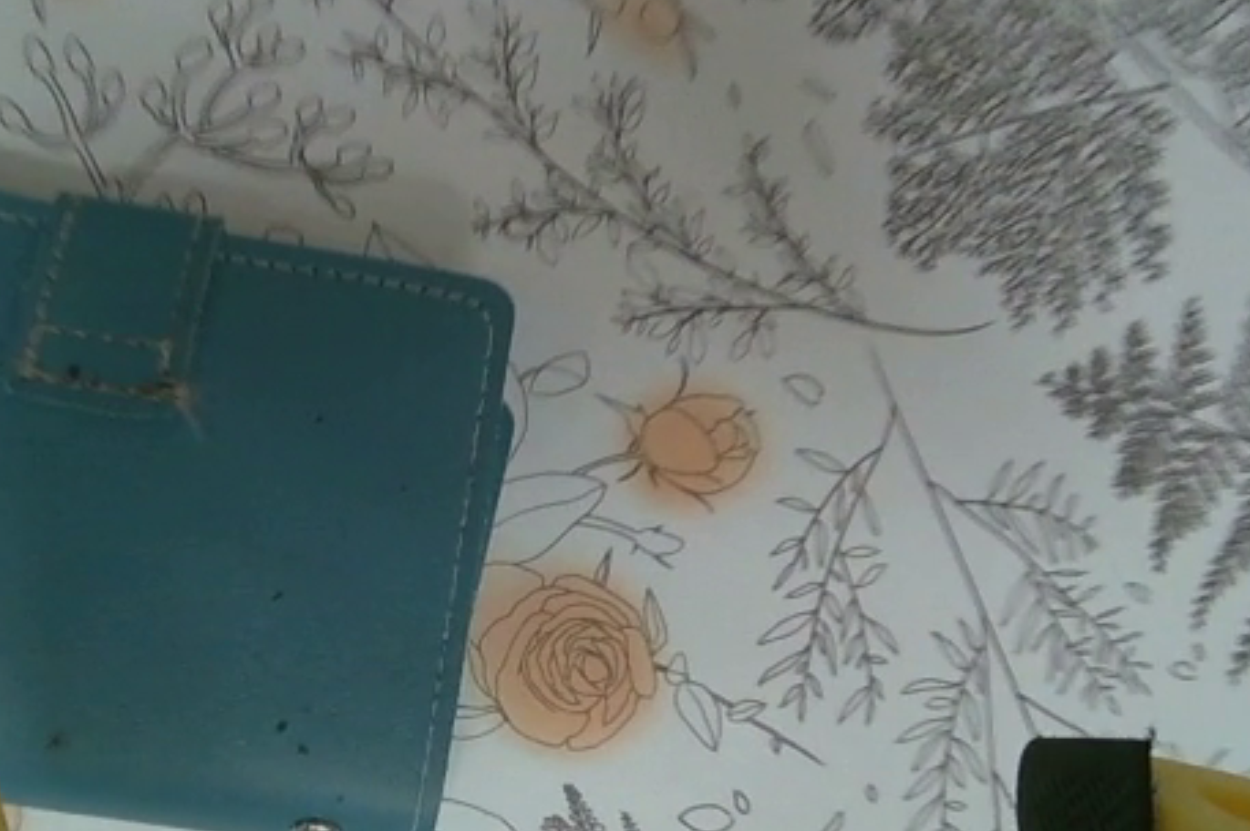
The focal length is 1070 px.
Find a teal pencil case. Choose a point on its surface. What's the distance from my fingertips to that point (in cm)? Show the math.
Where the fingertips would meet: at (533, 812), depth ~ 9.4 cm
Teal pencil case: at (69, 534), depth ~ 13.4 cm
Ahead = object depth - fingertip depth = 13.4 - 9.4 = 4.0 cm
Right of the fingertips ~ -5.8 cm
Down from the fingertips ~ -2.0 cm
Total distance = sqrt(ahead**2 + right**2 + down**2) = sqrt(4.0**2 + (-5.8)**2 + (-2.0)**2) = 7.3 cm
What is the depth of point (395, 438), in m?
0.14
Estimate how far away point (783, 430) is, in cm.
17.2
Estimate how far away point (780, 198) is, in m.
0.17
